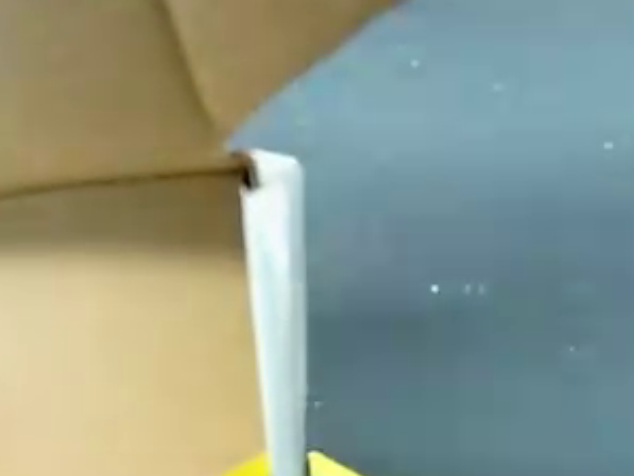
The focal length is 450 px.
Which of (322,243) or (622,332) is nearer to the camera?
(622,332)

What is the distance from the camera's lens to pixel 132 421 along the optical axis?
11.4 cm

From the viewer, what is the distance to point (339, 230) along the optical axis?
0.214m

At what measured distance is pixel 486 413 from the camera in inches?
5.55

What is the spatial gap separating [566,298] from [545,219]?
35 mm

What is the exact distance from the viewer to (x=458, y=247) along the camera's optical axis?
0.179 m

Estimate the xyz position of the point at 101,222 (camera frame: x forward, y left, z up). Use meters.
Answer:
(0.101, 0.053, 0.005)

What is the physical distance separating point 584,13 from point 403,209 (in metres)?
0.173

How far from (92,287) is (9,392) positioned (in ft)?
0.204

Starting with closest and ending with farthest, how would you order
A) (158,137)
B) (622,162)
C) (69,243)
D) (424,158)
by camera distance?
1. (158,137)
2. (69,243)
3. (622,162)
4. (424,158)

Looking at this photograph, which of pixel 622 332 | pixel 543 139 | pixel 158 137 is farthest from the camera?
pixel 543 139

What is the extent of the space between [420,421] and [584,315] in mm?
73

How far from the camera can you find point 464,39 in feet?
0.794

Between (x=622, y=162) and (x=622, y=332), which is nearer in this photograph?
(x=622, y=332)

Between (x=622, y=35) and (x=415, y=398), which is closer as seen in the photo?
(x=415, y=398)

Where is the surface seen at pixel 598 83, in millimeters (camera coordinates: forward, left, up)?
(181, -141, 80)

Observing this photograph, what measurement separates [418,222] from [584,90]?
0.112m

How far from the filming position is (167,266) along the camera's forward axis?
0.103 meters

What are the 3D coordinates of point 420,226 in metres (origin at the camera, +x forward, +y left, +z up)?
(0.193, -0.046, 0.006)

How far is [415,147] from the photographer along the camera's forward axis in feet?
0.713

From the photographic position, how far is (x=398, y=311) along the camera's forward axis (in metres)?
0.178

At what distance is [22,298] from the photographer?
0.359 ft

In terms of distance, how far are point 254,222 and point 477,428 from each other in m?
0.120
